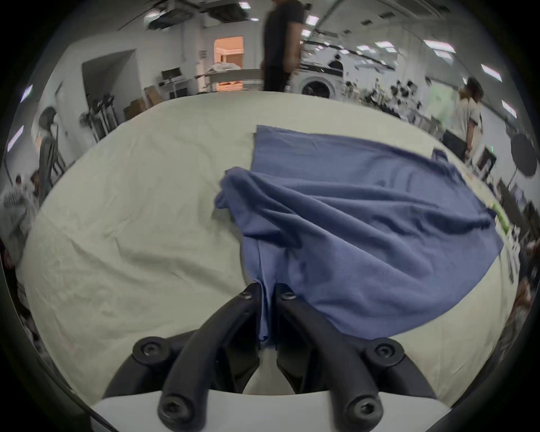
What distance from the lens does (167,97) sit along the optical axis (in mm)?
3719

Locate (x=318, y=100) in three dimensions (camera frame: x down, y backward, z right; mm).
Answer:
(-535, -589, 220)

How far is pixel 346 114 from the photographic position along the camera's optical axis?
454mm

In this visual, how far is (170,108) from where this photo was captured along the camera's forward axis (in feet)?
1.61

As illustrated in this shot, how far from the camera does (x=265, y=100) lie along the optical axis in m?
0.49

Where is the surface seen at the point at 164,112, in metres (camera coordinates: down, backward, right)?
(-0.413, -0.454, -0.423)

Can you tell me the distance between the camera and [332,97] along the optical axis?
4.948ft

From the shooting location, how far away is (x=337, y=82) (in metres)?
1.33

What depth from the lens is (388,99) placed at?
360.1cm

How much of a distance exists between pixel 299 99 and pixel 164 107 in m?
0.64

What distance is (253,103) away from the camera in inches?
17.77

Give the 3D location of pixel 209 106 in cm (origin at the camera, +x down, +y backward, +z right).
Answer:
(-38.3, -44.3, -21.4)

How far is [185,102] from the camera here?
0.55 metres
